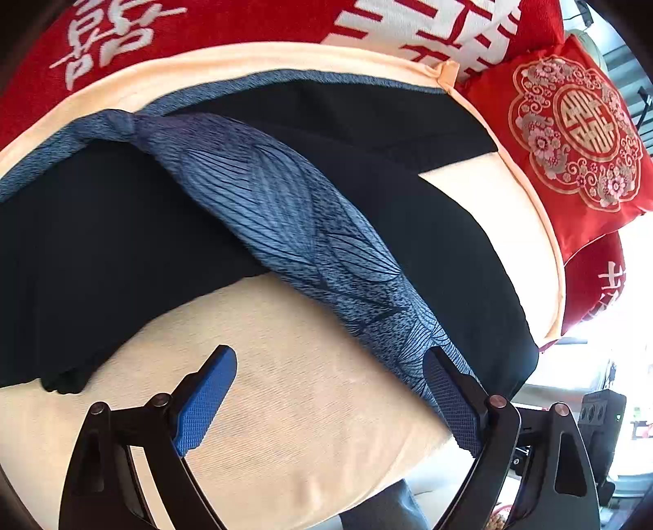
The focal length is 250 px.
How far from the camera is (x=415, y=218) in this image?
0.159 m

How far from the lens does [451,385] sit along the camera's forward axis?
77 mm

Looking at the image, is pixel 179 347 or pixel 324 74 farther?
pixel 324 74

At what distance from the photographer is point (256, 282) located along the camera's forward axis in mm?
142

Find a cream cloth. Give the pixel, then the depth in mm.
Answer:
(309, 427), 130 mm

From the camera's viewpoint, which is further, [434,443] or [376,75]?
[376,75]

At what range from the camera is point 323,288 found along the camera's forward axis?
137 mm

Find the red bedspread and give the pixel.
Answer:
(212, 24)

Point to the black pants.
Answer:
[102, 253]

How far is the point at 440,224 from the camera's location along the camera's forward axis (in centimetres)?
16.6

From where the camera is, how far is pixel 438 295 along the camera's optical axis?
0.515ft

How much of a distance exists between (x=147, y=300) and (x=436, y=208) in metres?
0.201

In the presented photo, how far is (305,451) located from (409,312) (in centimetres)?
10.6

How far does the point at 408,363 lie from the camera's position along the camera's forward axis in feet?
0.469

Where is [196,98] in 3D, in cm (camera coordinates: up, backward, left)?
(15.9, -15.9, 11.7)

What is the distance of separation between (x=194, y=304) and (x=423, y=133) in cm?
26.7

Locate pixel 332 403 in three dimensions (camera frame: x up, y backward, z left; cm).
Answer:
(-7.6, -13.7, -0.3)

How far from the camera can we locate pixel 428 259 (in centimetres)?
15.8

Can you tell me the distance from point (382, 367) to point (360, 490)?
0.091m

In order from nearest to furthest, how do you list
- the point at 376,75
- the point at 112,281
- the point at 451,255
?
1. the point at 112,281
2. the point at 451,255
3. the point at 376,75
